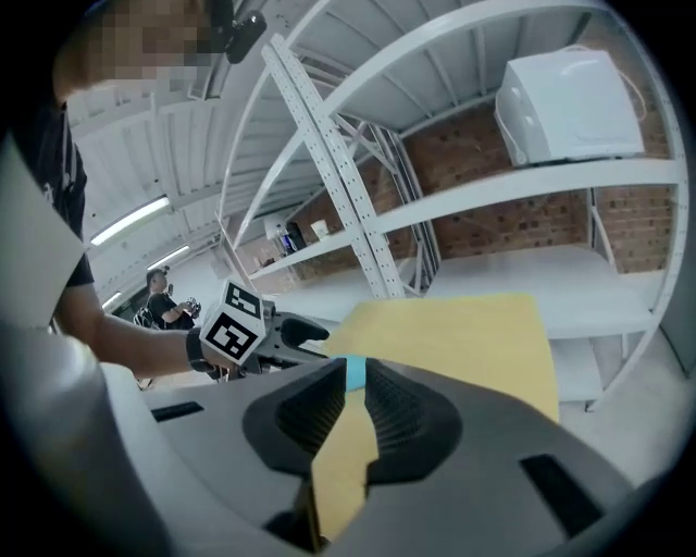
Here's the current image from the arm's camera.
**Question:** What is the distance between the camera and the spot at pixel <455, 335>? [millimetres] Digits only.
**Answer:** 327

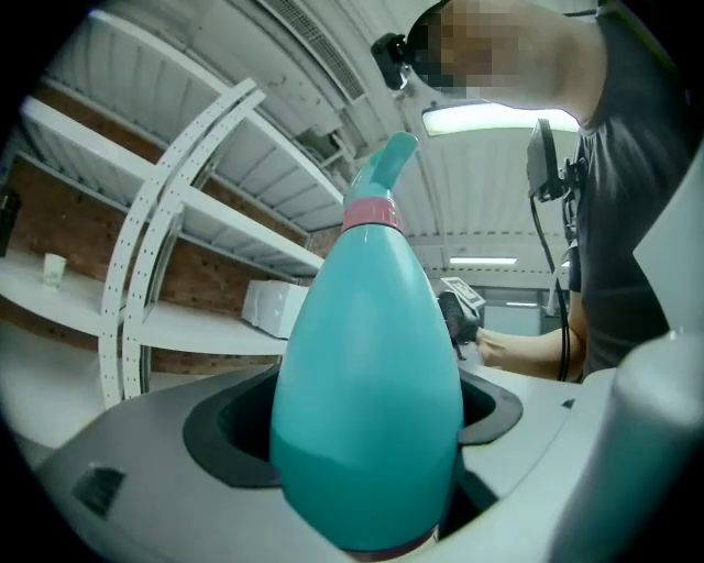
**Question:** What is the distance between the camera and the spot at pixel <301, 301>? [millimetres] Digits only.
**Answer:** 748

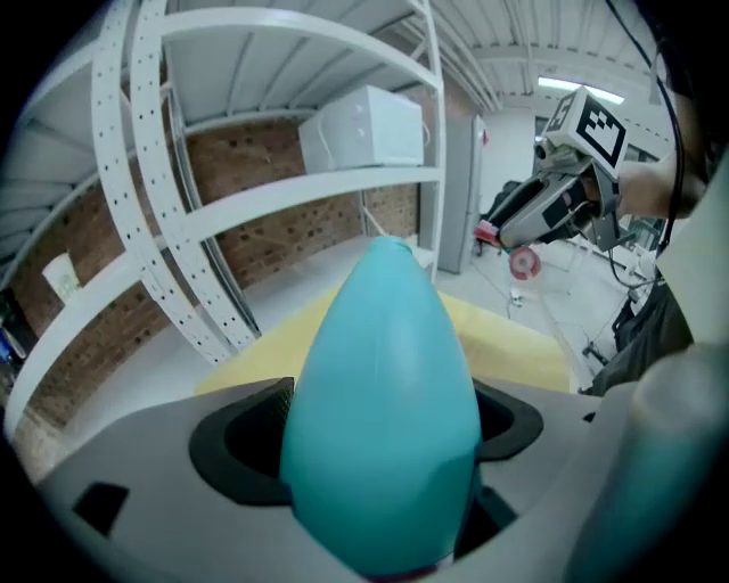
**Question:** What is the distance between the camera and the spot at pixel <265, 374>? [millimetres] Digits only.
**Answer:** 291

